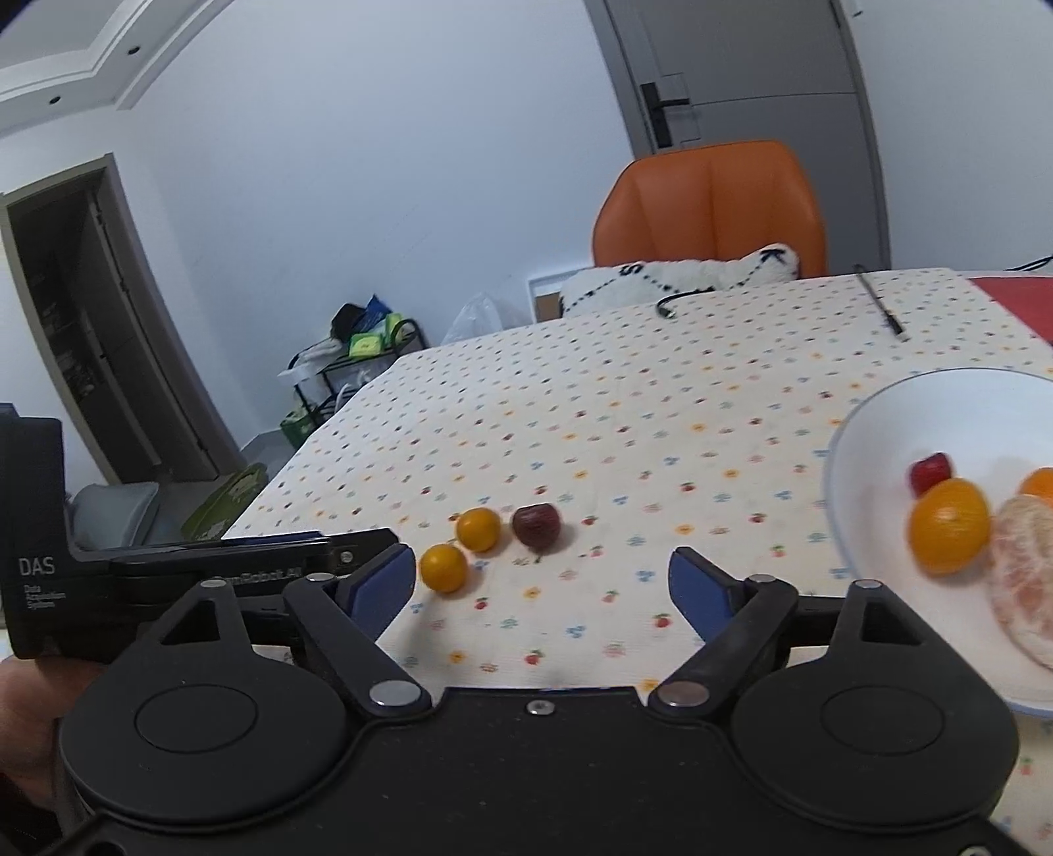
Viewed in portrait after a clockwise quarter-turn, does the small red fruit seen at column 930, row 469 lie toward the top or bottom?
Bottom
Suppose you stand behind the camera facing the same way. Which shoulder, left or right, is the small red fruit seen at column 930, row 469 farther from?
Left
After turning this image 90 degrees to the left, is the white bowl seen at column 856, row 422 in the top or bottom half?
Top
